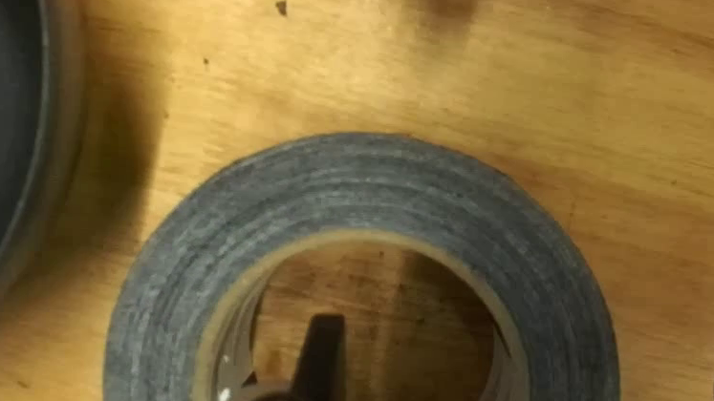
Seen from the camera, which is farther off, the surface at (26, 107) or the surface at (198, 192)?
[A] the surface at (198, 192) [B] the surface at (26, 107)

[B]

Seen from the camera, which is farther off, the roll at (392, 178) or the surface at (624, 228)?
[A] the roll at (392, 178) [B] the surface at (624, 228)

[B]

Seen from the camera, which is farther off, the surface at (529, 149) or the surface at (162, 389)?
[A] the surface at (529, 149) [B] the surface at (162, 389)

[A]

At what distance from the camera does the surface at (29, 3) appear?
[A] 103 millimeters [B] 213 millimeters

[B]

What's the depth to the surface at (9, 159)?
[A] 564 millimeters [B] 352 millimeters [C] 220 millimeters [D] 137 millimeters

[C]

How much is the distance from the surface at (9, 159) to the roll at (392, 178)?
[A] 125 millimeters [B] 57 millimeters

[A]

